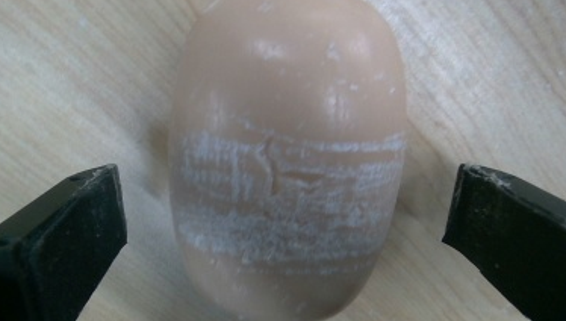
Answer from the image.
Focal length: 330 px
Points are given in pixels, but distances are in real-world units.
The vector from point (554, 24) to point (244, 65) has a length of 82 mm.
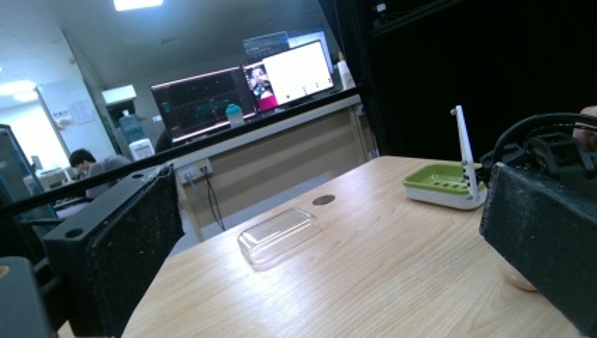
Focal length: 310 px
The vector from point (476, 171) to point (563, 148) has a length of 62 mm.
